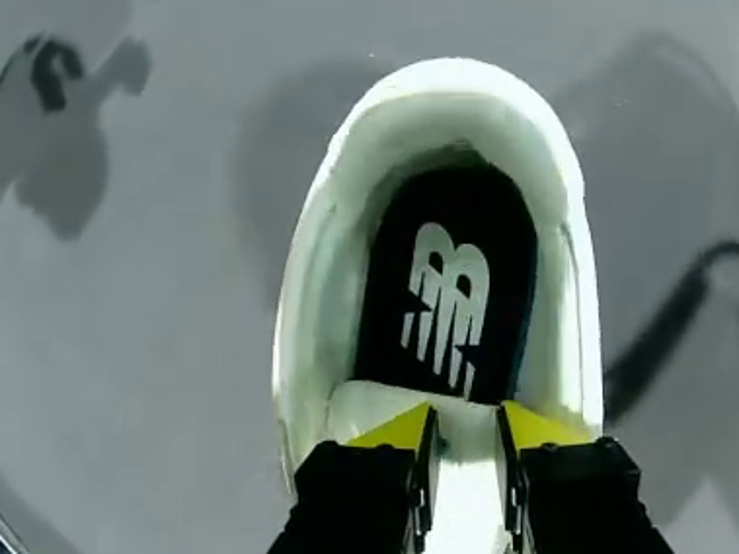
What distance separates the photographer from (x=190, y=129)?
19.4cm

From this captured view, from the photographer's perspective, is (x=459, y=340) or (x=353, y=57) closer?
(x=459, y=340)

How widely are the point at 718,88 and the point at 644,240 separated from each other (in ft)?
0.360

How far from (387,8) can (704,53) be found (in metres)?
0.183

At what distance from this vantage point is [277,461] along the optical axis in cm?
19.4

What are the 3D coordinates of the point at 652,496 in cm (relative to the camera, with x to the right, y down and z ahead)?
(14.8, 12.9, 16.7)

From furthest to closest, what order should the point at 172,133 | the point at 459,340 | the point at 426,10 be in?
1. the point at 172,133
2. the point at 426,10
3. the point at 459,340

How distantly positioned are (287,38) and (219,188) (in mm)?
83

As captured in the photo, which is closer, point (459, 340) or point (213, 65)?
point (459, 340)

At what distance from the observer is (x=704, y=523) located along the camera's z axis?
16.2 centimetres

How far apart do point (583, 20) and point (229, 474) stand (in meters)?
0.306

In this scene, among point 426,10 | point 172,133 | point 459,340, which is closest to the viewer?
point 459,340

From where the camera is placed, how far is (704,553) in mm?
162

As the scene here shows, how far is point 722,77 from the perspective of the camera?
15.1cm

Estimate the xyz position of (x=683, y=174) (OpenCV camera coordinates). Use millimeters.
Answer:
(155, -52, 159)

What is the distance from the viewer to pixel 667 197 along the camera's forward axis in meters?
0.161

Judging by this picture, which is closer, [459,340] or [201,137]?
[459,340]

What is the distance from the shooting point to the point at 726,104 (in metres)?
0.151

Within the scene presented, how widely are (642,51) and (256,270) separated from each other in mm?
227

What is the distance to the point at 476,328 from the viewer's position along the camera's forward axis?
0.440 ft

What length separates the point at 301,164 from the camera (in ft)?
0.610

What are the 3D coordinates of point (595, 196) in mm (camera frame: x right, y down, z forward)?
(103, -37, 167)

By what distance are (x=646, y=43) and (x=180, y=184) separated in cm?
25.7
